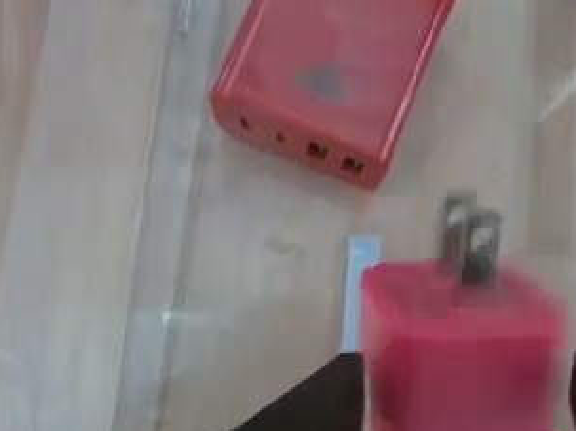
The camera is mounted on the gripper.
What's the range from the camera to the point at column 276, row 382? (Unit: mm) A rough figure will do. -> 167 millimetres
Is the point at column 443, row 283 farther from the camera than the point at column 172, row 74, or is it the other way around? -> The point at column 172, row 74
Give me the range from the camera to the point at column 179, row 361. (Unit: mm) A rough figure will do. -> 168 millimetres
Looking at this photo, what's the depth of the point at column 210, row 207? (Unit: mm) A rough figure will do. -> 176 millimetres
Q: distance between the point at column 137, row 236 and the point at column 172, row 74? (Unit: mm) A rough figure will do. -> 46 millimetres
